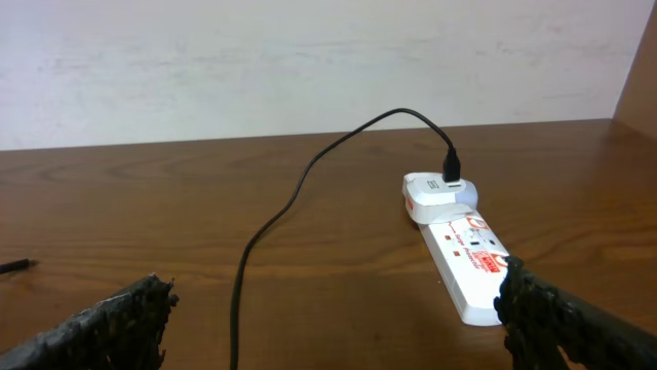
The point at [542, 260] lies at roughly 0.325 m from the camera.
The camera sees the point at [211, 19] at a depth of 0.523 m.
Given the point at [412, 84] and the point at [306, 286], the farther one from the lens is the point at [412, 84].
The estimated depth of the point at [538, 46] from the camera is 0.564 m.
